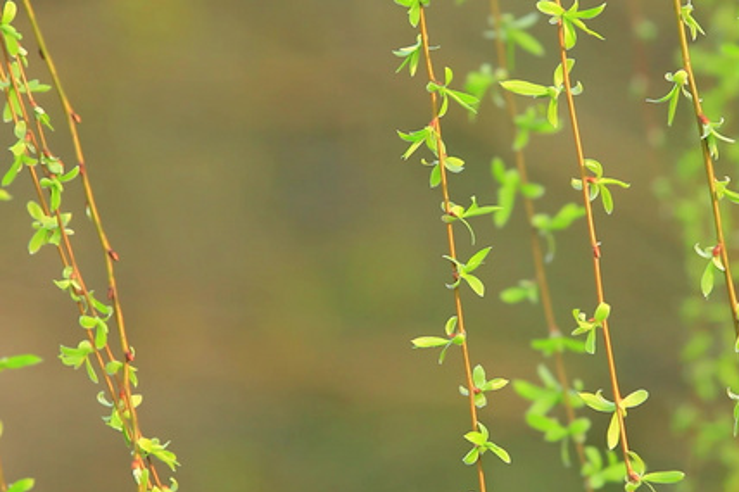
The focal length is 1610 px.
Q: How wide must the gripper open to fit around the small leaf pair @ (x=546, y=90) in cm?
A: 2.5
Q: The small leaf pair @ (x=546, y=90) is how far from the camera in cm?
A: 52.9
